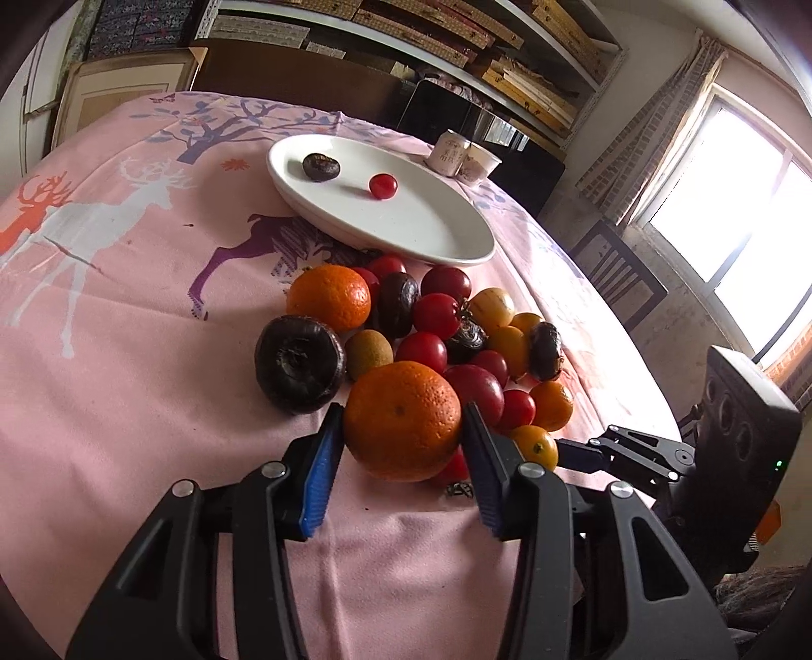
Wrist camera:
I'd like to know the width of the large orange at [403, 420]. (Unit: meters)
Just about 0.04m.
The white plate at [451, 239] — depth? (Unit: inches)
About 13in.
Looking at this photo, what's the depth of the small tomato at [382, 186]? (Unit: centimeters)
31cm, roughly.
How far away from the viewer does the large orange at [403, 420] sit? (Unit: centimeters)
I'd say 10cm.
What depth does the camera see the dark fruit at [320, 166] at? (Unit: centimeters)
About 28cm from the camera.
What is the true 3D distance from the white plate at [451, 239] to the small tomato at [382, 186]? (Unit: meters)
About 0.10m apart.
